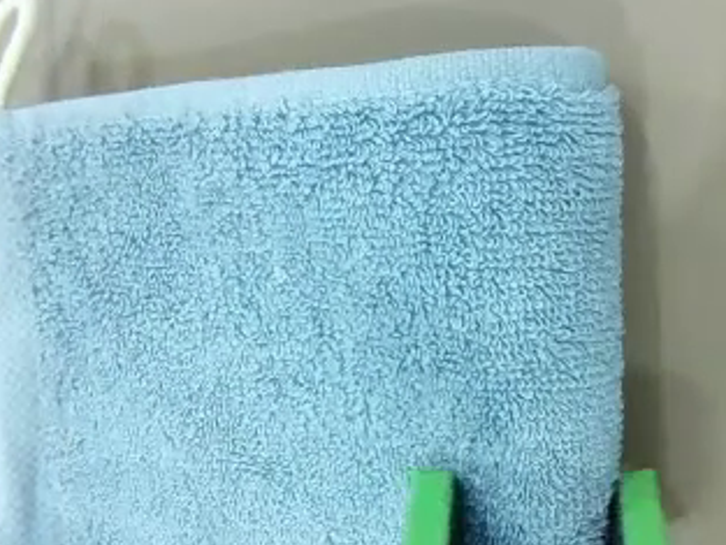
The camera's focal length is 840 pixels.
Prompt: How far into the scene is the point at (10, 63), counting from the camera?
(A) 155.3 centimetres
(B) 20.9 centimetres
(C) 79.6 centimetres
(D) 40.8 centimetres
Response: (B) 20.9 centimetres

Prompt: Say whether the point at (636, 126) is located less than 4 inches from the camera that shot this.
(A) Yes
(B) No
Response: (B) No

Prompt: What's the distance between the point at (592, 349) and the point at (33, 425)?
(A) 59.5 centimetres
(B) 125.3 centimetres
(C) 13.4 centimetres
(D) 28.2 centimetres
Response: (C) 13.4 centimetres

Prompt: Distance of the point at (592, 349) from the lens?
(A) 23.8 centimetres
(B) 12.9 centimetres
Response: (B) 12.9 centimetres

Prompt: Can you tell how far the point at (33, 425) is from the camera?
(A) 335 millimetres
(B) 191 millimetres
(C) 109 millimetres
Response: (B) 191 millimetres

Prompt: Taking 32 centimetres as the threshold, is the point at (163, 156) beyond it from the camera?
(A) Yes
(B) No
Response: (B) No

